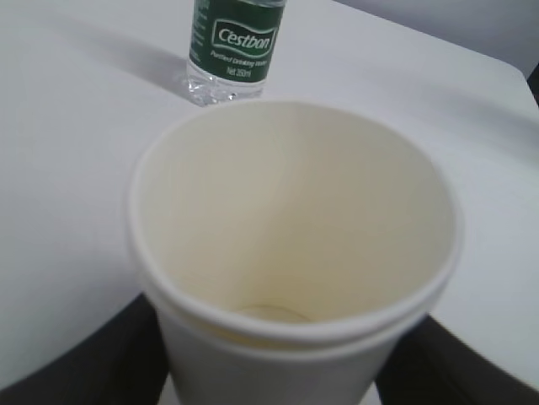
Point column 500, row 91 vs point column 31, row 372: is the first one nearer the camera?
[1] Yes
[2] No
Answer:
[2] No
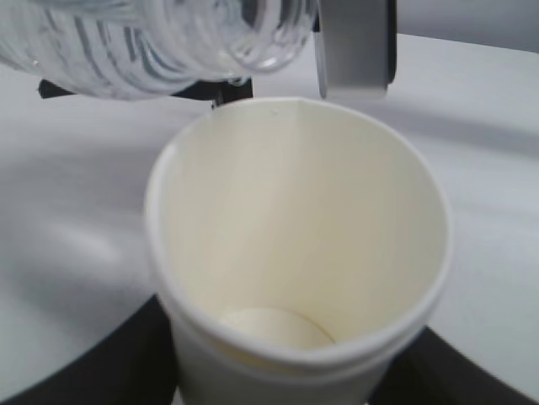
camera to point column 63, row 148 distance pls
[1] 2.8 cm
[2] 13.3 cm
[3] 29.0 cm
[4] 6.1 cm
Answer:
[3] 29.0 cm
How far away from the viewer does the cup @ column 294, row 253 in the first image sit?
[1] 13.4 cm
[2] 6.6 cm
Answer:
[1] 13.4 cm
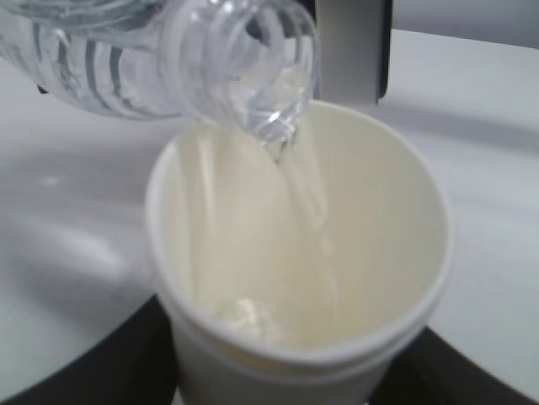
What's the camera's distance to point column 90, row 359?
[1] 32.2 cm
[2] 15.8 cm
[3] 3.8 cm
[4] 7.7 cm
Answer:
[4] 7.7 cm
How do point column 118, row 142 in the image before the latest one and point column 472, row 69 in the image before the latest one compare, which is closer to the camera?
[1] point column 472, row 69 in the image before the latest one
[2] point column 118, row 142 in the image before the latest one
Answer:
[2] point column 118, row 142 in the image before the latest one
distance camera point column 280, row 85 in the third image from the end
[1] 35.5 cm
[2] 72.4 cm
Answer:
[1] 35.5 cm
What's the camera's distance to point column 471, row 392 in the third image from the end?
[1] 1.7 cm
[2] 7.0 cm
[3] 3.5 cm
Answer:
[2] 7.0 cm
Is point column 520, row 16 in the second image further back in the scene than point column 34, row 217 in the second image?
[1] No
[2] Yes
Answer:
[2] Yes
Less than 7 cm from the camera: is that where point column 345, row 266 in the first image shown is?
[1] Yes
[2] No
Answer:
[2] No
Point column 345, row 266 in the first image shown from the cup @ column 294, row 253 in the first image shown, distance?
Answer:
1.8 cm.
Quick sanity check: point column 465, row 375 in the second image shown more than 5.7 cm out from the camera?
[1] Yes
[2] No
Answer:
[1] Yes
